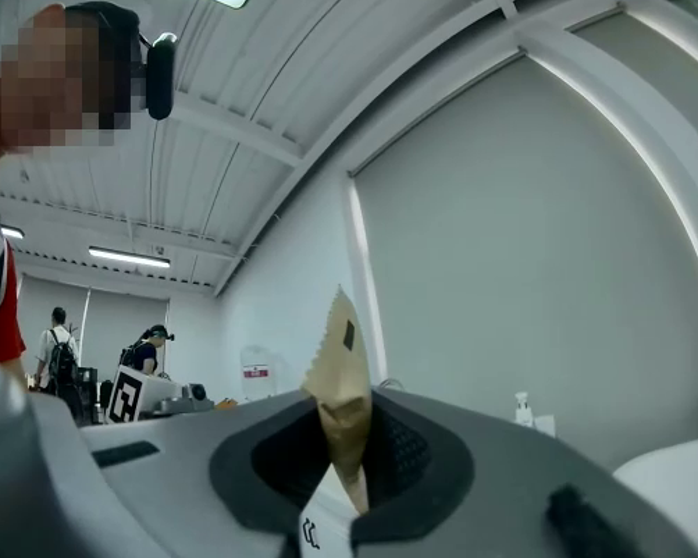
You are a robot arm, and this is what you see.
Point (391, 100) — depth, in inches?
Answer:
Its depth is about 45.9 inches.
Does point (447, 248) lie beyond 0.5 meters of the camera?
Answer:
Yes
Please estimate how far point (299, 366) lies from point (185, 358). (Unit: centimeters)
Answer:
330.4 centimeters
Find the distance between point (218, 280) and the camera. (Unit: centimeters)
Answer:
The camera is 365.3 centimeters from point (218, 280).
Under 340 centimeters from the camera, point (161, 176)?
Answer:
Yes
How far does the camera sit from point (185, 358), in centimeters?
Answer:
Close to 315.8 centimeters.
